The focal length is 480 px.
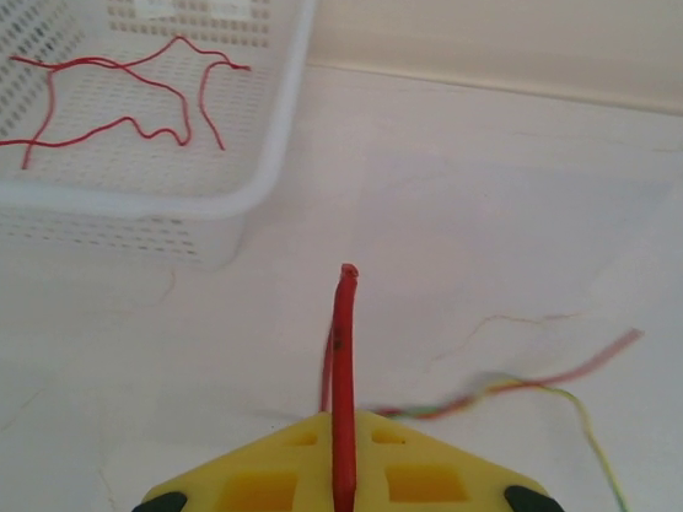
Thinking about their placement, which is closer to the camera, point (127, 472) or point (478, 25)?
point (127, 472)

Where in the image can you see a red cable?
(344, 334)

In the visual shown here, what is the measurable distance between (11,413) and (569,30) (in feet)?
1.882

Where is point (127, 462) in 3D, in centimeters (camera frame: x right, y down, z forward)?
(-11.6, 11.1, 25.7)

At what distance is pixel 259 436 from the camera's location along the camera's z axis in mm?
273

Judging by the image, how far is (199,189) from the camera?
0.378m

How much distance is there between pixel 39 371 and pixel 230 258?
0.436ft

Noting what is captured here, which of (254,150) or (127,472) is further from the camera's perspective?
(254,150)

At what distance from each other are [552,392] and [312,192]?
0.229 meters

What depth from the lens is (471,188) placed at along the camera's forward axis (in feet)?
1.377

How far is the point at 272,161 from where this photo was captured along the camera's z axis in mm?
263

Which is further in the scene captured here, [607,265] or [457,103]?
[457,103]

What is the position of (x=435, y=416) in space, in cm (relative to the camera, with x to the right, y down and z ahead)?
(5.7, 9.7, 29.0)

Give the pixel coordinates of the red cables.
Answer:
(129, 93)

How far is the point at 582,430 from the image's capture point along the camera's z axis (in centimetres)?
29.4

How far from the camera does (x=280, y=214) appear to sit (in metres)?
0.379

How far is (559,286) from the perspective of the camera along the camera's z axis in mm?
362

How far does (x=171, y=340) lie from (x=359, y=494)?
265 millimetres

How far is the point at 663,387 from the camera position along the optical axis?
318 millimetres
